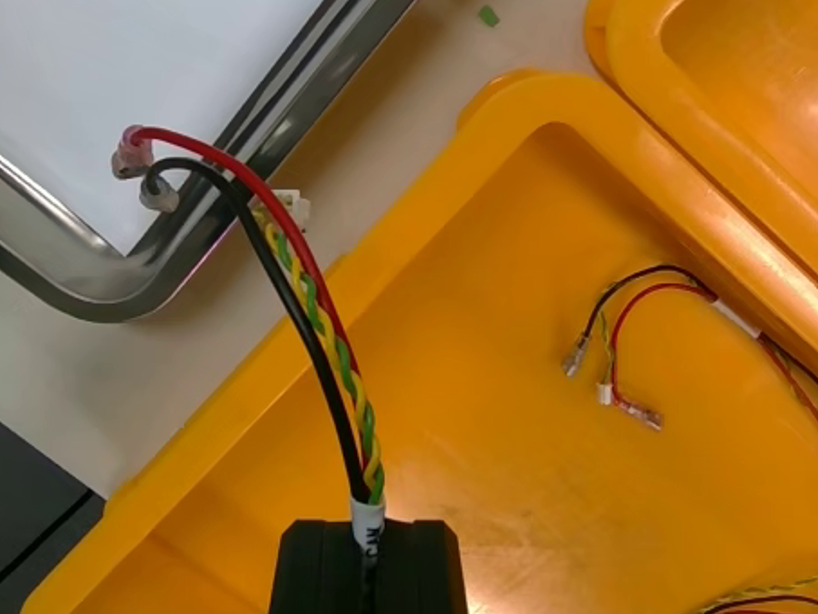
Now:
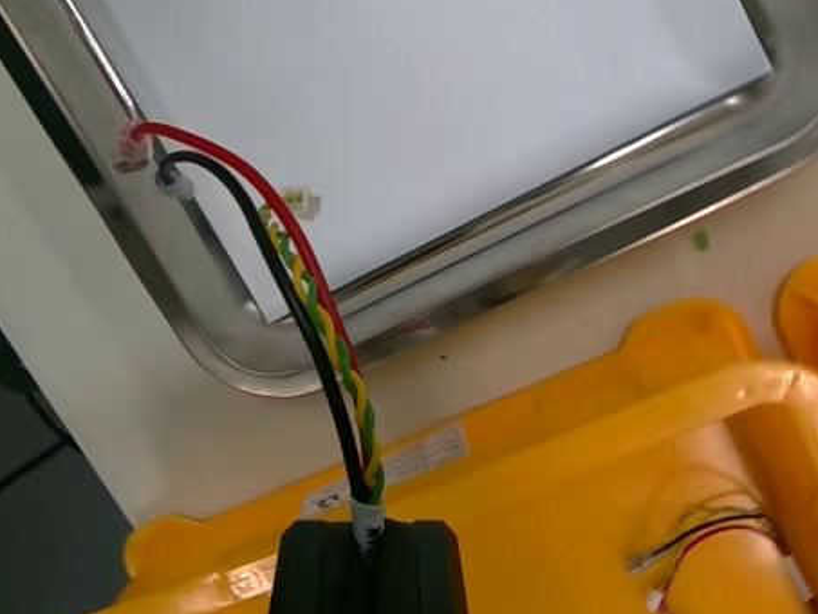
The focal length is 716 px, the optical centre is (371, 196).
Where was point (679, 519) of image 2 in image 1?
[596, 303]
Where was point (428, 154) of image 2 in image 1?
[193, 35]
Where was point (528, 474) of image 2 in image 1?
[354, 287]
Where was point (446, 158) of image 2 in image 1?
[210, 32]
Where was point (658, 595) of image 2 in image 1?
[606, 387]
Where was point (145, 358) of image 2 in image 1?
[45, 335]
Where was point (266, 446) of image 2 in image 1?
[186, 379]
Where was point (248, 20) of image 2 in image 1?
out of view
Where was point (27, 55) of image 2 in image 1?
out of view
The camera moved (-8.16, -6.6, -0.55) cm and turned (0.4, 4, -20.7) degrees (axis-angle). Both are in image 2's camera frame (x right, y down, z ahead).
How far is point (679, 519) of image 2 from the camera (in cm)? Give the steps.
Same point in image 1: (596, 303)
Lens distortion: small
Corrected for the turn = (596, 303) rotated by (-0.4, -4, 20.7) degrees = (492, 369)
Parallax in x = 492 − 679 = -187 px
Pixels from centre = 492 − 371 = 121 px
Depth = (focal length × move right − pixels from centre × move ahead) ÷ parallax = (716 × (-8.16) − 121 × (-0.55)) ÷ (-187) = (-5842.56 − (-66.55)) ÷ (-187) = -5776.01 ÷ (-187) = 30.9 cm
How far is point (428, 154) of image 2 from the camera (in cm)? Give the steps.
Same point in image 1: (193, 35)
Lens distortion: small
Corrected for the turn = (193, 35) rotated by (-0.4, -4, 20.7) degrees = (210, -25)
Parallax in x = 210 − 428 = -218 px
Pixels from centre = 210 − 371 = -161 px
Depth = (focal length × move right − pixels from centre × move ahead) ÷ parallax = (716 × (-8.16) − (-161) × (-0.55)) ÷ (-218) = (-5842.56 − 88.55) ÷ (-218) = -5931.11 ÷ (-218) = 27.2 cm
